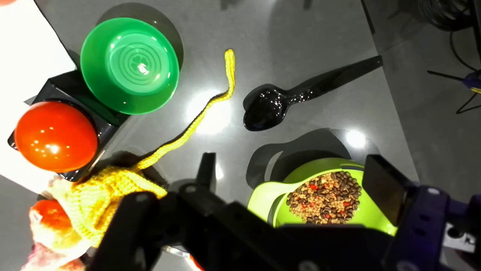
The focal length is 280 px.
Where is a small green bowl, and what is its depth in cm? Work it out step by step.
Pixel: (129, 62)
Endpoints: (97, 98), (161, 34)
Size in pixels = √((161 - 97)² + (98 - 34)²) = 91 px
Physical size ≈ 11.5 cm
Distance from the camera = focal length × physical size / size in pixels = 280 × 11.5 / 91 = 35.4 cm
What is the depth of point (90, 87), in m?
0.347
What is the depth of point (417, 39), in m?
1.410
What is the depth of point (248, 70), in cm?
40.1
